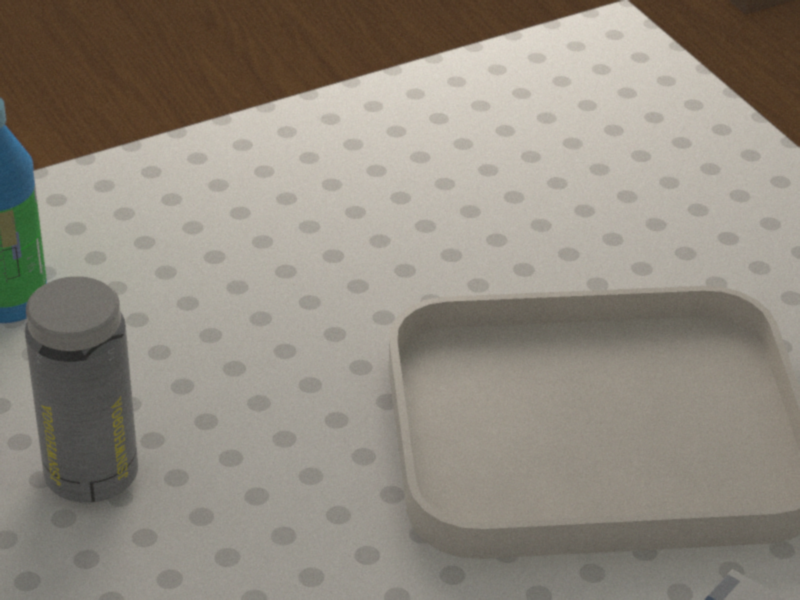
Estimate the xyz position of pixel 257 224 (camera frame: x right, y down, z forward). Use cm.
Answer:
(-11.0, -5.8, 154.1)

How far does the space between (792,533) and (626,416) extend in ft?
0.483

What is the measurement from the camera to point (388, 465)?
134.5 cm

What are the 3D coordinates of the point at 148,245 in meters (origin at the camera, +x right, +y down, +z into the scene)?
(-0.191, -0.041, 1.518)

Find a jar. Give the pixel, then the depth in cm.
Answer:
(81,389), 124.0 cm

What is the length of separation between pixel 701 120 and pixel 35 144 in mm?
1283

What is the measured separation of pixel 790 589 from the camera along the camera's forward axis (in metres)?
1.268

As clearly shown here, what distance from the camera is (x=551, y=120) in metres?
1.654

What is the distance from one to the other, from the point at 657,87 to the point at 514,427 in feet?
1.449

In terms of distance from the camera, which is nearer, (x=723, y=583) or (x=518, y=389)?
(x=723, y=583)

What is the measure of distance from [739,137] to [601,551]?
1.586 ft

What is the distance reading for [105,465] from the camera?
1.288 meters

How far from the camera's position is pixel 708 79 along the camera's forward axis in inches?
67.13

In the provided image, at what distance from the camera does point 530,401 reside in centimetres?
139.1

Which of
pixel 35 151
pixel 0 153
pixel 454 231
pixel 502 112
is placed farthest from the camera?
pixel 35 151

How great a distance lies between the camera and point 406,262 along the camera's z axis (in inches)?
59.42

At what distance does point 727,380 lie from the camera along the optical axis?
141.2 cm

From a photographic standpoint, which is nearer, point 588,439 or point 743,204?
point 588,439
